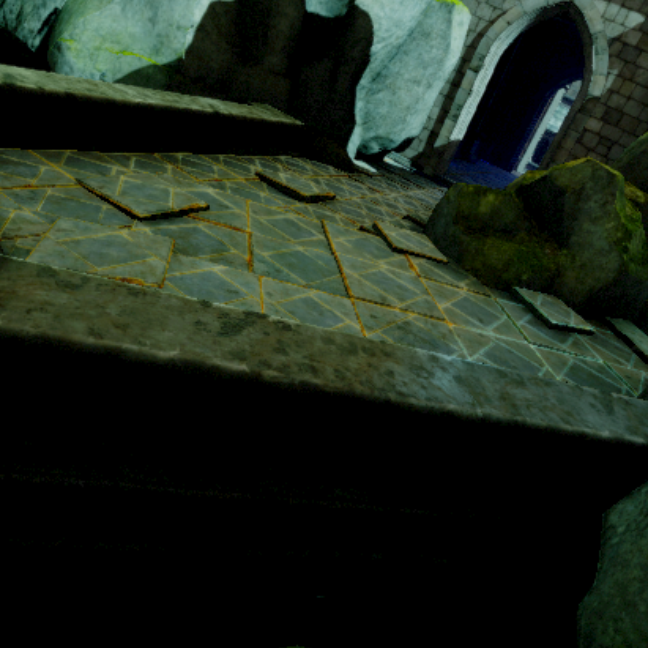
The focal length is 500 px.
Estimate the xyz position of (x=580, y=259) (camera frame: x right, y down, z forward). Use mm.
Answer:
(4354, -1078, 8193)

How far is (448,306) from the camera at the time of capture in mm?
6559

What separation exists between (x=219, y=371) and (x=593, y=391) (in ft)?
10.9

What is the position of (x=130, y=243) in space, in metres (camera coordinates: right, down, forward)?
(-1.81, -0.75, 5.03)

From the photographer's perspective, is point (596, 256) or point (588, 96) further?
point (588, 96)

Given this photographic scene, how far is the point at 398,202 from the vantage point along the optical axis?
1097 centimetres

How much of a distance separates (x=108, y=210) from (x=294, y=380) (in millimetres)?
3815

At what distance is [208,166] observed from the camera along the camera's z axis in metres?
8.26

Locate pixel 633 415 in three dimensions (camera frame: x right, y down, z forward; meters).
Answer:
(2.70, 0.80, 4.12)

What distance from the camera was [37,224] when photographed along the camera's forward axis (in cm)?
492

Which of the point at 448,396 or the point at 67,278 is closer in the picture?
the point at 67,278

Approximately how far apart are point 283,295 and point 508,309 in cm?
371

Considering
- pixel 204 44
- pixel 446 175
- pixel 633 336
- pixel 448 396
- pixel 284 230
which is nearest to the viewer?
pixel 448 396

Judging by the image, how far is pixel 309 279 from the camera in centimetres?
583

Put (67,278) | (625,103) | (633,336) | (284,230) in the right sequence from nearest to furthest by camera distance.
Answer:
(67,278) → (284,230) → (633,336) → (625,103)

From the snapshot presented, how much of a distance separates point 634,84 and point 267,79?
8877 mm

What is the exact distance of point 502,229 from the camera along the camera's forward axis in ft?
28.7

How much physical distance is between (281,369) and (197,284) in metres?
2.12

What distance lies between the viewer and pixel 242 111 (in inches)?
362

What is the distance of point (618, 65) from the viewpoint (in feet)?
39.4

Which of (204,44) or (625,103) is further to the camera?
(625,103)

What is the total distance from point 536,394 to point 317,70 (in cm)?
981

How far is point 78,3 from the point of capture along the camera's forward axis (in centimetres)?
994
